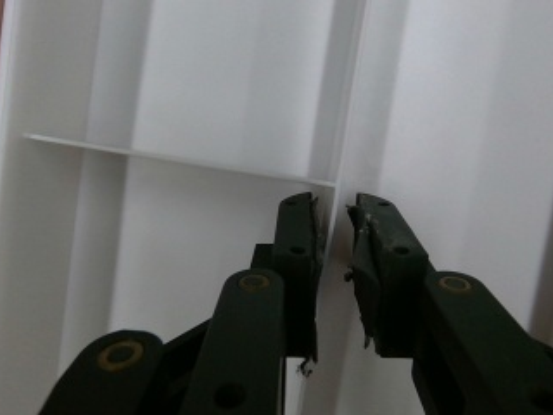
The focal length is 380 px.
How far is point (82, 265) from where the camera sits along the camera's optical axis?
174 mm

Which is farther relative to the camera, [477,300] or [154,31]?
[154,31]

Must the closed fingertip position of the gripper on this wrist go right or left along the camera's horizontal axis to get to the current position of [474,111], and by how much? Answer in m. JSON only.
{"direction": "right", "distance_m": 0.070}

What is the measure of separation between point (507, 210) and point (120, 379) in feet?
0.544

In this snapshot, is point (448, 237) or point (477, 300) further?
point (448, 237)

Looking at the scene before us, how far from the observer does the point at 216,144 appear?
0.168 m

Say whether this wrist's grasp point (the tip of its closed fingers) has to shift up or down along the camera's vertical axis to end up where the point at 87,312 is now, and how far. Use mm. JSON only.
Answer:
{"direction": "down", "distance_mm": 40}

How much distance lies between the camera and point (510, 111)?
0.518 ft

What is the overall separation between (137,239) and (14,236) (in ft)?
0.162

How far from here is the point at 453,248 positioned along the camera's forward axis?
0.534ft

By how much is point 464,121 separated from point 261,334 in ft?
0.470

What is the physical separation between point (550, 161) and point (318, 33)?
0.117 meters

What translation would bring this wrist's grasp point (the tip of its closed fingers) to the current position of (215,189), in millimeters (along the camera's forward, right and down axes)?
(57, -45, -16)

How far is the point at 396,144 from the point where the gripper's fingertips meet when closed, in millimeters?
71

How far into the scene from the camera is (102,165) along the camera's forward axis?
17.2cm

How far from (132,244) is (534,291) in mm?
184

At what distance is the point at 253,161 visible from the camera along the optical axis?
0.550ft

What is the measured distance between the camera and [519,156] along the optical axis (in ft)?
0.521

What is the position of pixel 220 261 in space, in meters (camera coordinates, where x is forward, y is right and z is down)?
(0.172, -0.025, 0.025)

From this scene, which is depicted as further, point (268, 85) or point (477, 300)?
point (268, 85)

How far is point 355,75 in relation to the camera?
161mm

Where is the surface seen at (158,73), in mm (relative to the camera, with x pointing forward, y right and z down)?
(168, -52, -59)

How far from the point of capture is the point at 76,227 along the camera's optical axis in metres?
0.173

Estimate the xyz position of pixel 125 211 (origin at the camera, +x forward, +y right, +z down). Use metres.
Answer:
(0.174, -0.068, 0.002)

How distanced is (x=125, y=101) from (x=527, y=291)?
0.200 meters
